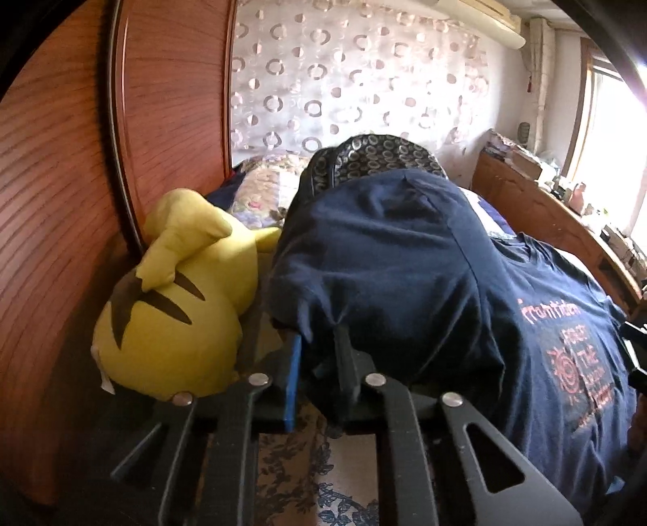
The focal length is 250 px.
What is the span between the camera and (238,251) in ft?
1.36

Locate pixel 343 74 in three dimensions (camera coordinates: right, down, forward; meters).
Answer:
(0.193, -1.485, 1.419)

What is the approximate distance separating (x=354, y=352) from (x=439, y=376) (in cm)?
7.0

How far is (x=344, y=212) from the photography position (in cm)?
18.4

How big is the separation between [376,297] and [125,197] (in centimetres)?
53.7

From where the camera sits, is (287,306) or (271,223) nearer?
(287,306)

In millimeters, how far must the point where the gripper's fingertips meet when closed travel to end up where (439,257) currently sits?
91

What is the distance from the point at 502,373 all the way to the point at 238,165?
1.33 meters

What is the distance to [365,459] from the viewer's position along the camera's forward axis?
11.1 centimetres

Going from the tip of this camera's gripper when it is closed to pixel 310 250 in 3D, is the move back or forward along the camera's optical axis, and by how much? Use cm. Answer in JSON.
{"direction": "forward", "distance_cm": 2.4}

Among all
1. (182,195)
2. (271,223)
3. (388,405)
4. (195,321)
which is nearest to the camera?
(388,405)

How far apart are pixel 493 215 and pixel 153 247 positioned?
1.53m

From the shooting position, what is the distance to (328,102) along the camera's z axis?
1.58 metres

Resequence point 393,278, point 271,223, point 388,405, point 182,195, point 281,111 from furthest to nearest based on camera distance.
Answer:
point 281,111 → point 271,223 → point 182,195 → point 393,278 → point 388,405

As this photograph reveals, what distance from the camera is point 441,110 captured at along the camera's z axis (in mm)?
1541

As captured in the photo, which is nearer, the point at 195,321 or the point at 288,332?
the point at 288,332

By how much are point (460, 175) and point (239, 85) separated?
6.697 feet

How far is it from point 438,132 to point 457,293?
2176 mm

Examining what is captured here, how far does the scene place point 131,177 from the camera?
0.40 meters

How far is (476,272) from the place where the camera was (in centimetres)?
13.6

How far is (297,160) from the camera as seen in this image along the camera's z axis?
4.036 feet

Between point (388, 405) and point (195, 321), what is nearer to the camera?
point (388, 405)

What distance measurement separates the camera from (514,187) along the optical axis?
4.617 ft

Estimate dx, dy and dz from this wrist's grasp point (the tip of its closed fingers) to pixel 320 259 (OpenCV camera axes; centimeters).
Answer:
(0.2, -4.3, 1.5)

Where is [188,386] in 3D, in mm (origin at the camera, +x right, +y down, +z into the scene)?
(-163, 142, 264)

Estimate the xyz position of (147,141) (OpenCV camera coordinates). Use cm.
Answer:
(-40.0, -31.2, 42.7)

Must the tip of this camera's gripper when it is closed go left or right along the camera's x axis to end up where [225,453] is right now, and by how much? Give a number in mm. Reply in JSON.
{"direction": "left", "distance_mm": 22}
